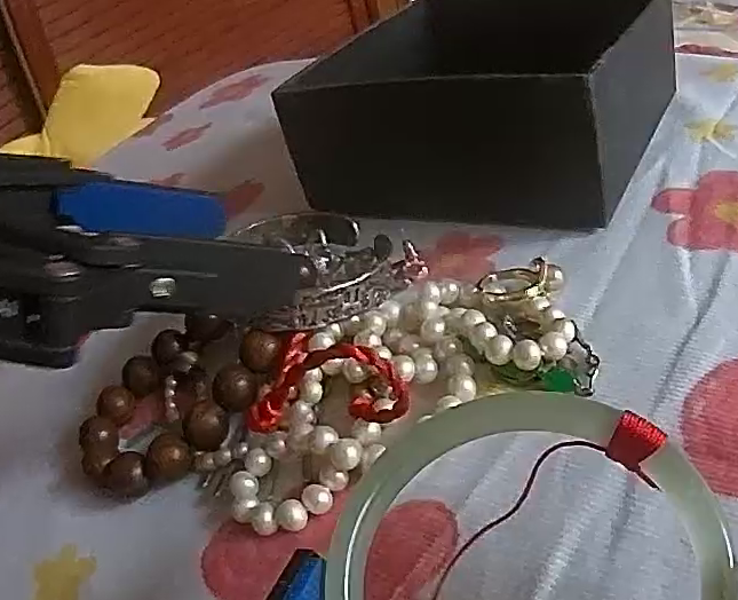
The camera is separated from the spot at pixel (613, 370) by 17.6 cm.
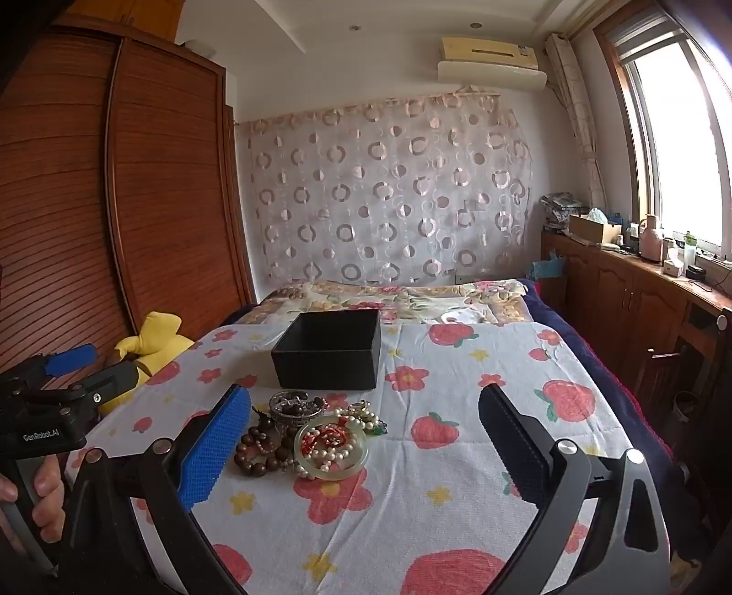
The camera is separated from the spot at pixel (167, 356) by 64.5 cm.
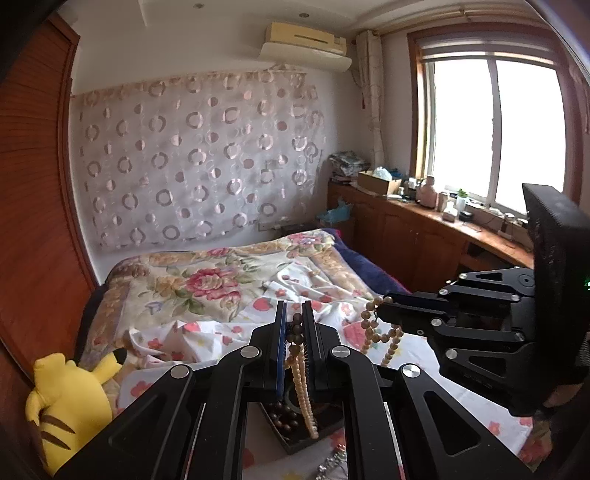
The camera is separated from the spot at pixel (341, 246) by 136.6 cm.
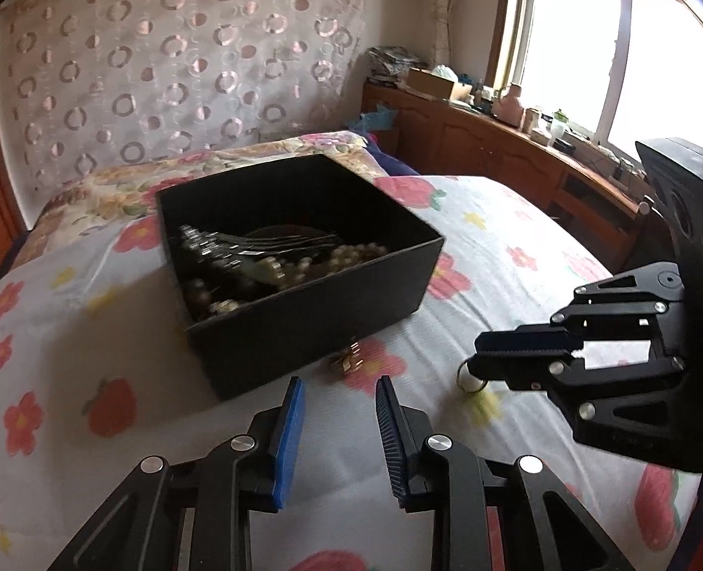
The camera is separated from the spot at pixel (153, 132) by 136.5 cm.
